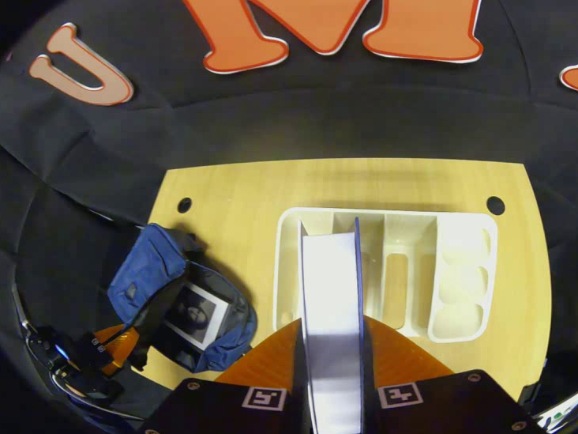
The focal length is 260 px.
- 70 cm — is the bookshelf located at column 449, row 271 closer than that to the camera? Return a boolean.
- true
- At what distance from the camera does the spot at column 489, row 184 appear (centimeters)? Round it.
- The depth is 48 cm.
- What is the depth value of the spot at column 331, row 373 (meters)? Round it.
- Roughly 0.12 m from the viewpoint.
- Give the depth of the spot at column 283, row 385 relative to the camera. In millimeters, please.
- Around 79 mm.
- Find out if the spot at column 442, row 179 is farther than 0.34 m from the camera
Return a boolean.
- true
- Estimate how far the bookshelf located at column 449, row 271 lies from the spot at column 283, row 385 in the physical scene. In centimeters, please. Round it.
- roughly 34 cm
